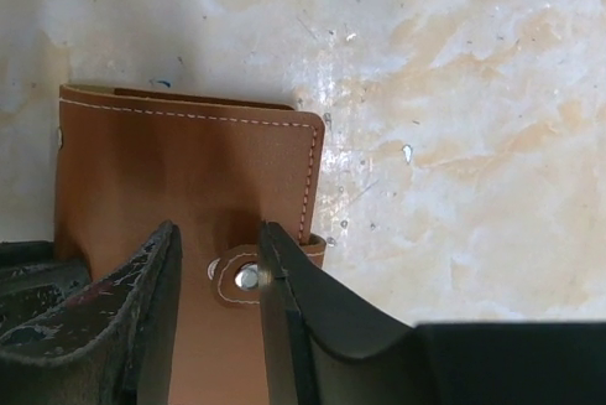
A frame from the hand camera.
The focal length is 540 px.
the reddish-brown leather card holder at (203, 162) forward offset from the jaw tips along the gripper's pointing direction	2.3 cm
